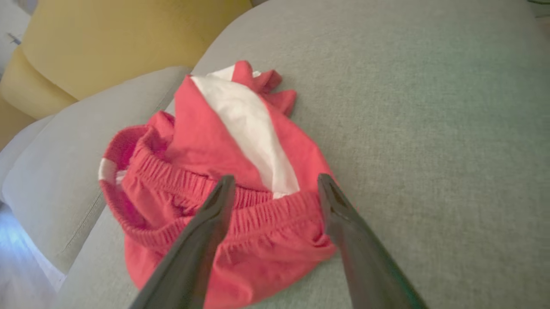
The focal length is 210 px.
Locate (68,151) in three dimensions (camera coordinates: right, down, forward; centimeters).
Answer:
(-55.4, -3.2, 53.9)

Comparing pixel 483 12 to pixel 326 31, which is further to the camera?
pixel 326 31

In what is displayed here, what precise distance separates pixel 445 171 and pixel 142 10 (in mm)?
712

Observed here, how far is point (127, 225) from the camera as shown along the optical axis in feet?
0.428

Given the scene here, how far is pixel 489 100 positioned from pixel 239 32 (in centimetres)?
39.5

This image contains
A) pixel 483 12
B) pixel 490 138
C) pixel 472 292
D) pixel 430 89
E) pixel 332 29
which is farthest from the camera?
pixel 332 29

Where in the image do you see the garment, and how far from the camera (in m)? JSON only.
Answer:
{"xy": [201, 142], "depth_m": 0.140}

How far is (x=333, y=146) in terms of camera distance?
156mm

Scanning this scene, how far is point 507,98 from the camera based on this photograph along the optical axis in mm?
132

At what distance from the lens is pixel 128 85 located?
666 millimetres

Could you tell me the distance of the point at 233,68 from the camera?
196mm

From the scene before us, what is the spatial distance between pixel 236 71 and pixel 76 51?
101.3 cm

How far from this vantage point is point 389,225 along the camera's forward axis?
118mm

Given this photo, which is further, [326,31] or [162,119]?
[326,31]

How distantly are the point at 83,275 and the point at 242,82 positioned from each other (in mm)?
262

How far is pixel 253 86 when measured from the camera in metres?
0.174

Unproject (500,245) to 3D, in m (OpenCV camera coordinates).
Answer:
(0.111, 0.040, 0.097)

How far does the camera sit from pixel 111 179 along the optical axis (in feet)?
0.500
